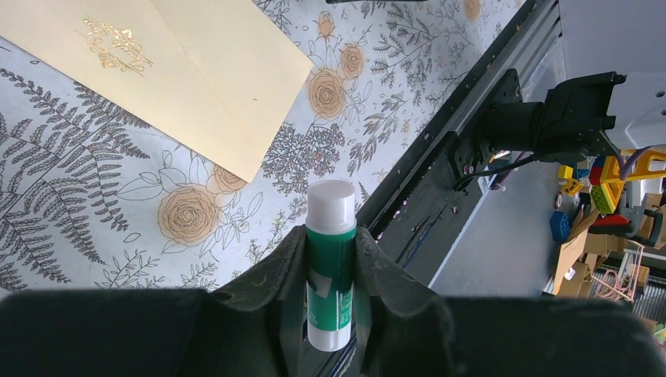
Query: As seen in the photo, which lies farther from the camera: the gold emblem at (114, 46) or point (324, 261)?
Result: the gold emblem at (114, 46)
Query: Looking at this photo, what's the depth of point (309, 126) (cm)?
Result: 28.0 cm
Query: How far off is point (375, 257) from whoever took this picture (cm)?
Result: 10.6 cm
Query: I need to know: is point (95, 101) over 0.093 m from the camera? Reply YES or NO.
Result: YES
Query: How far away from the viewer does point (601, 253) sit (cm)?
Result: 297.8 cm
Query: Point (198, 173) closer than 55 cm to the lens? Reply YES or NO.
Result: YES
